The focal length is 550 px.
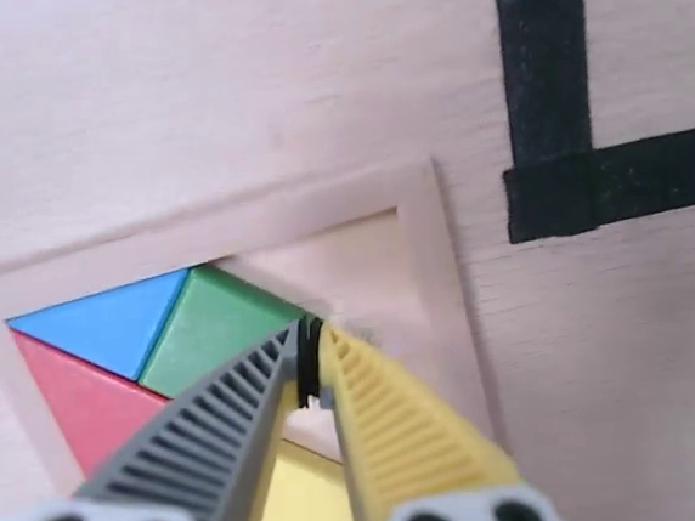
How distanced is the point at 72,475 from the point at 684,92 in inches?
7.50

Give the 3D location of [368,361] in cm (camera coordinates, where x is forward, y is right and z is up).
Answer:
(11.2, 0.4, -2.0)

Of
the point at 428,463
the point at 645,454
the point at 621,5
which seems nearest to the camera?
the point at 428,463

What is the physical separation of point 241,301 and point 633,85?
0.10 meters

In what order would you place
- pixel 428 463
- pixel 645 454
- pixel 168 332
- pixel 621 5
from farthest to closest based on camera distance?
pixel 645 454 > pixel 168 332 > pixel 621 5 > pixel 428 463

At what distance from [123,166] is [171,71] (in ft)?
0.09

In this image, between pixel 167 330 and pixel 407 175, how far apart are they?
2.87 inches

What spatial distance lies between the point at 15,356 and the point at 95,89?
3.01 inches

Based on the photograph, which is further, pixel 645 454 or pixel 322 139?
pixel 645 454

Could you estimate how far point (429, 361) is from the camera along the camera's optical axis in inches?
5.94

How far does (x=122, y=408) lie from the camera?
14.9 cm

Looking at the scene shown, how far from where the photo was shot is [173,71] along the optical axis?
0.406ft

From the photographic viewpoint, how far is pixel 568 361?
15.3 cm

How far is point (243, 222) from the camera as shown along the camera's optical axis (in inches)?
5.38

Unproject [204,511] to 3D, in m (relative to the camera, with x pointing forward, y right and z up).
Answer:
(0.076, -0.020, -0.034)

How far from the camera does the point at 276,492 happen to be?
0.16 meters

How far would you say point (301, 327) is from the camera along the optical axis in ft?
0.41

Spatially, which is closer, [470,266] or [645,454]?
[470,266]

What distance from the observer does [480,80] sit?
0.13 meters

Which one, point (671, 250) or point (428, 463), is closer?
point (428, 463)

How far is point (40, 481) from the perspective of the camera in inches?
6.38

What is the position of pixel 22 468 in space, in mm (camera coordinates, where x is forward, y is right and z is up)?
(161, -95, -61)

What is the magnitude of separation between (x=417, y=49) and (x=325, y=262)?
55mm
